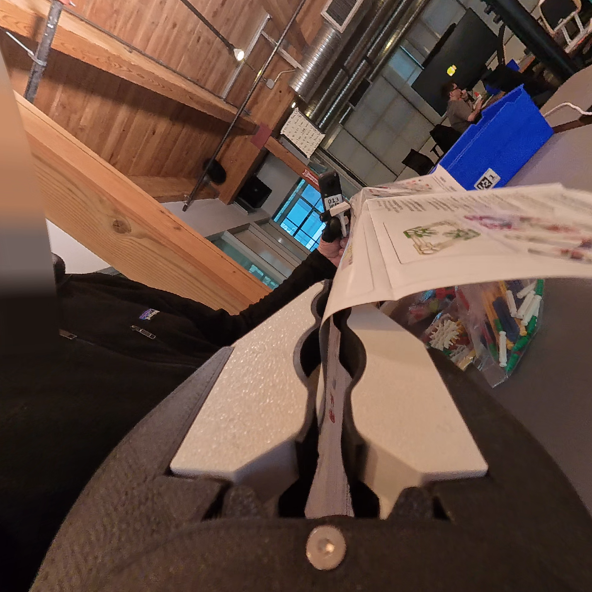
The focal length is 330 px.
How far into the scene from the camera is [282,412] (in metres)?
0.074

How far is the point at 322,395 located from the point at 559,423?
0.655 ft

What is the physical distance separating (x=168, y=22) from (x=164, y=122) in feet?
3.393

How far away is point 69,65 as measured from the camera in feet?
8.975

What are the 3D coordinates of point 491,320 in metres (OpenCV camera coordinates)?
(0.194, 0.026, 0.308)

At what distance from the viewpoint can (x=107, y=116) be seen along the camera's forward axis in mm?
3343

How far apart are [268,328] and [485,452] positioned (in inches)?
2.59

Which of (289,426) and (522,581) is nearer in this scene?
(522,581)

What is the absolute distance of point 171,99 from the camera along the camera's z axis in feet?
12.861

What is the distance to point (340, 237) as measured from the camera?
688 millimetres

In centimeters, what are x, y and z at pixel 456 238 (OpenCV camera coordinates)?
(6.5, -2.2, 12.8)

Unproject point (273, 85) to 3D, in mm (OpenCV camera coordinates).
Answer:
(-265, -3023, 5146)

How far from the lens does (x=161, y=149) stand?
14.487 ft

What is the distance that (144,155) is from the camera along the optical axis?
13.742 ft

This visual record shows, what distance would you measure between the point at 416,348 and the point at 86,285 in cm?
50.4

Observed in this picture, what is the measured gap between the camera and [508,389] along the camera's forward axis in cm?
26.6

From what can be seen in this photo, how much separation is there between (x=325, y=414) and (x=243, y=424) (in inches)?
2.00

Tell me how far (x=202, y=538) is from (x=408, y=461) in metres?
0.038

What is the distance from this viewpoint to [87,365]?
367mm
